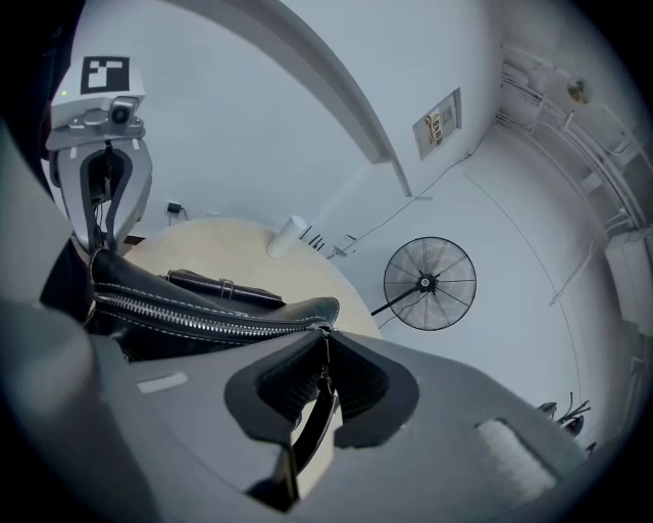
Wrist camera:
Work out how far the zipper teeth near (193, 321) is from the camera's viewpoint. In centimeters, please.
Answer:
~7.5 centimeters.
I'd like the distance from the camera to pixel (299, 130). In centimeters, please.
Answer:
~68.2 centimeters.
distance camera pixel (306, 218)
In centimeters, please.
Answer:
~126.9 centimeters.
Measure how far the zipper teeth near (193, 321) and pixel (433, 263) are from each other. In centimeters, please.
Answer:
~138.1 centimeters.
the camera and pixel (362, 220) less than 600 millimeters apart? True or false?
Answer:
False.
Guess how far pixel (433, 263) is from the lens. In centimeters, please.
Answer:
~109.7 centimeters.
